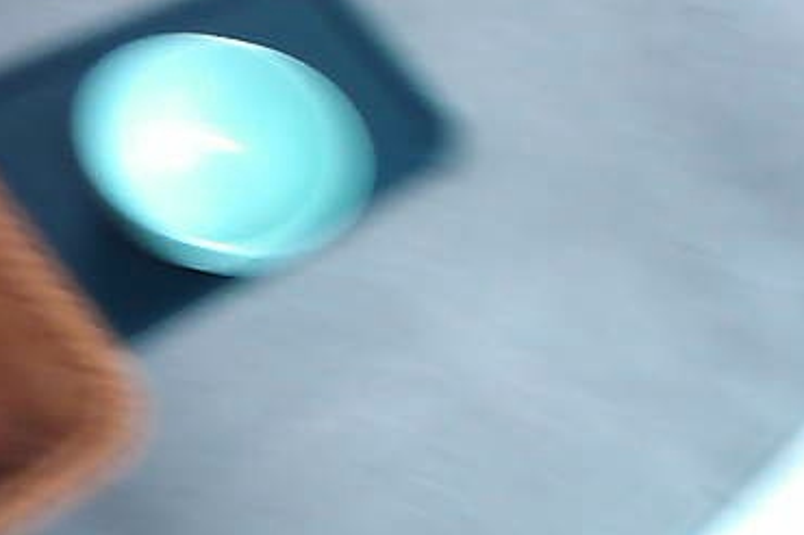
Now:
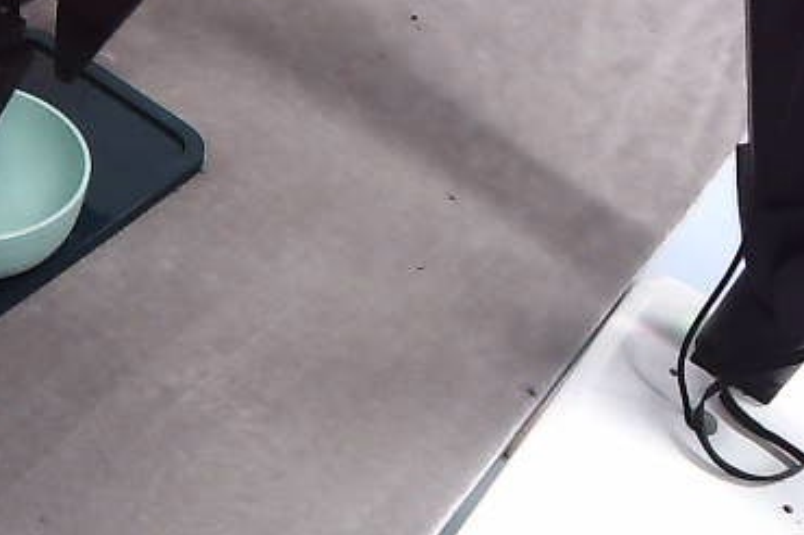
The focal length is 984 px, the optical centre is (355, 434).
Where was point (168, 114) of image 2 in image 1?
[421, 95]
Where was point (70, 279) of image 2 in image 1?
[288, 278]
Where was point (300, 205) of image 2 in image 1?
[537, 232]
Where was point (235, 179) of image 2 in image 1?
[475, 187]
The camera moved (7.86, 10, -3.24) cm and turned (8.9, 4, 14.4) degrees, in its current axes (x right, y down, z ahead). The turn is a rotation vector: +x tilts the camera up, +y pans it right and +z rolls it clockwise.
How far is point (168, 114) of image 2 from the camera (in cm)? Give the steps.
In image 1: (421, 95)
Lens distortion: small
With the camera's turn undone = (421, 95) rotated by (-8.9, -4, -14.4) degrees = (287, 260)
Shift in y = 260 - 114 = 146 px
Pixels from centre = 260 - 434 = -174 px
Depth = (focal length * move down - pixels from centre * move ahead) / shift = (984 * 10 - (-174) * (-3.24)) / 146 = (9840 - 563.76) / 146 = 9276.24 / 146 = 63.5 cm
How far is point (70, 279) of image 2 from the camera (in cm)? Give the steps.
In image 1: (288, 278)
Lens distortion: small
With the camera's turn undone = (288, 278) rotated by (-8.9, -4, -14.4) degrees = (203, 460)
Shift in y = 460 - 279 = 181 px
Pixels from centre = 460 - 434 = 26 px
Depth = (focal length * move down - pixels from centre * move ahead) / shift = (984 * 10 - 26 * (-3.24)) / 181 = (9840 - (-84.24)) / 181 = 9924.24 / 181 = 54.8 cm
